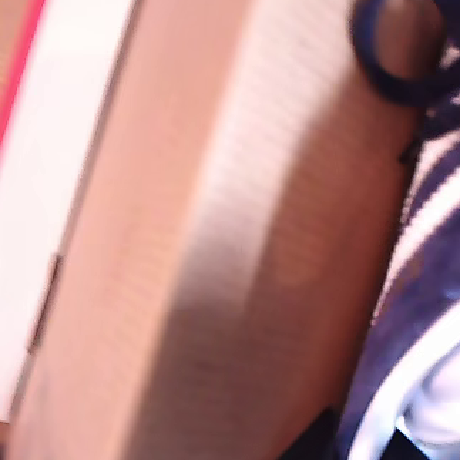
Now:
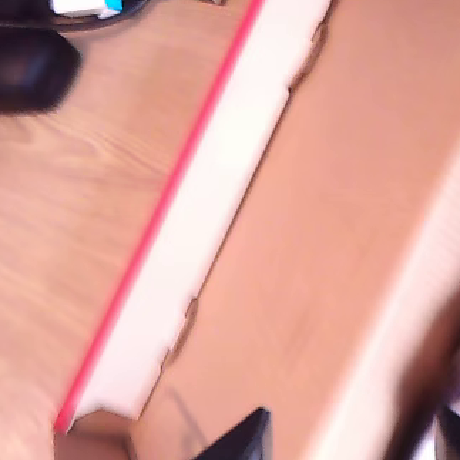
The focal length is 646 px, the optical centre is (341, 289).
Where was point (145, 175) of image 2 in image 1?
out of view
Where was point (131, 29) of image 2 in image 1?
out of view
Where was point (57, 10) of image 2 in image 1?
out of view
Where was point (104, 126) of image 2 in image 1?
out of view
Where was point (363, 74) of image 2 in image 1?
out of view
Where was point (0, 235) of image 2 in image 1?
out of view
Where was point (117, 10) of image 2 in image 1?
out of view
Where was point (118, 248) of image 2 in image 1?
out of view
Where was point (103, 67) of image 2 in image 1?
out of view
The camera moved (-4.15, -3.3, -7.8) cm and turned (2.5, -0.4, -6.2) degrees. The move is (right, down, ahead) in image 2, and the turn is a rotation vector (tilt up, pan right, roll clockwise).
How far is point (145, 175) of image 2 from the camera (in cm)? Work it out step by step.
Match in image 1: out of view, so can't triangulate
Estimated depth: about 44.3 cm
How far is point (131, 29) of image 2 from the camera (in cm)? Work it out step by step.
Match in image 1: out of view, so can't triangulate
Estimated depth: about 48.9 cm
